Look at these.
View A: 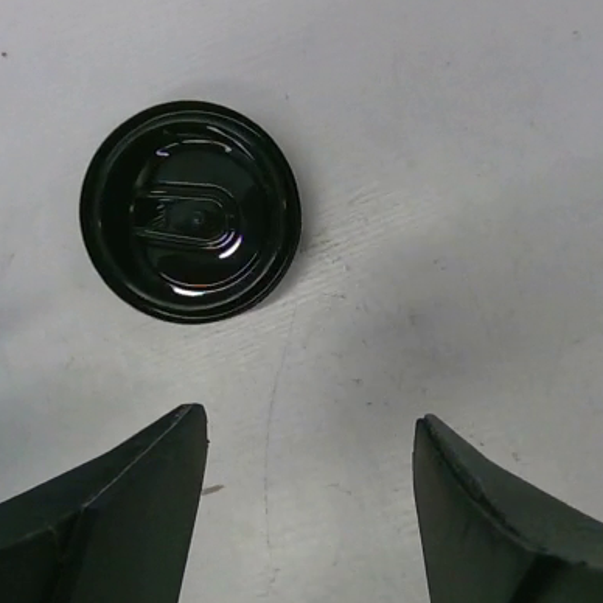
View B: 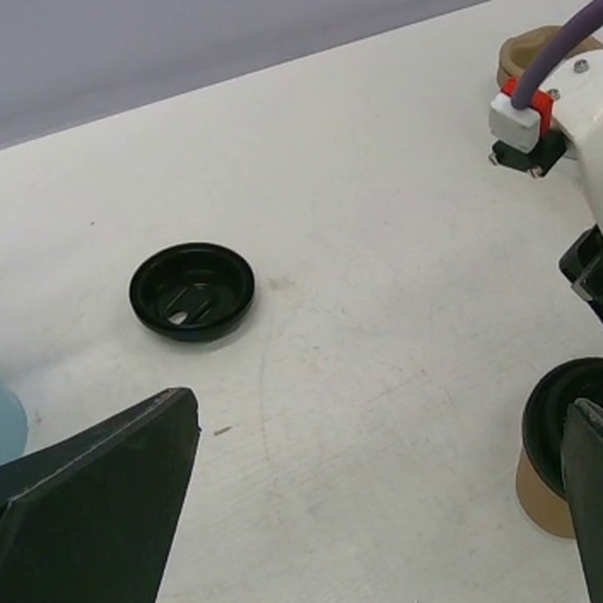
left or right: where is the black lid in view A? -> Left.
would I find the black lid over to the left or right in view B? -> Left.
